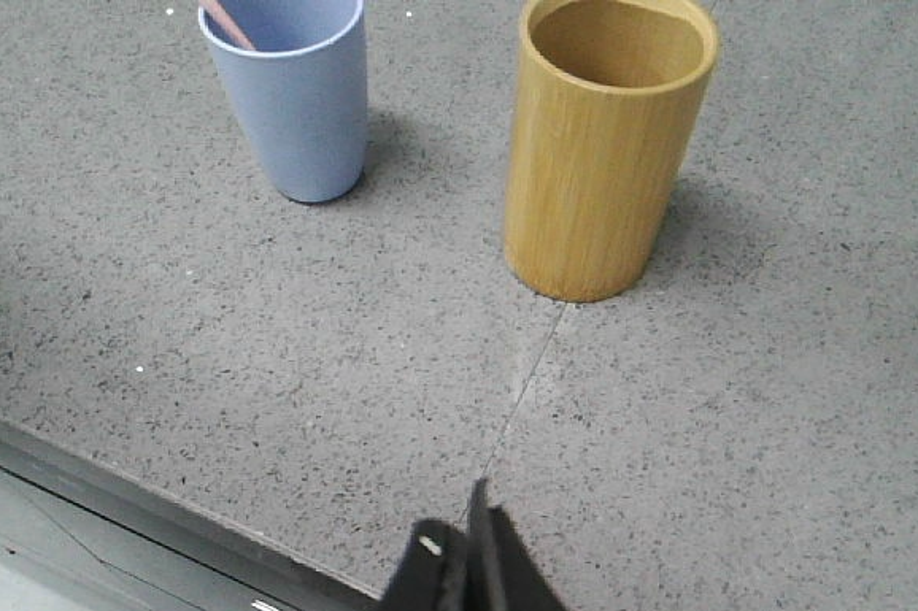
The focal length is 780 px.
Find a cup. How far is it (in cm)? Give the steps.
Position in the image: (296, 110)
Endpoints: (231, 102), (367, 102)
Span in the image = 367 - 231 = 136 px
Actual span ≈ 6.9 cm
Distance = focal length × actual span / span in the image = 780 × 6.9 / 136 = 39.6 cm
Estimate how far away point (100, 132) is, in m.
0.487
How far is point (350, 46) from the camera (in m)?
0.370
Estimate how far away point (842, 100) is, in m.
0.500
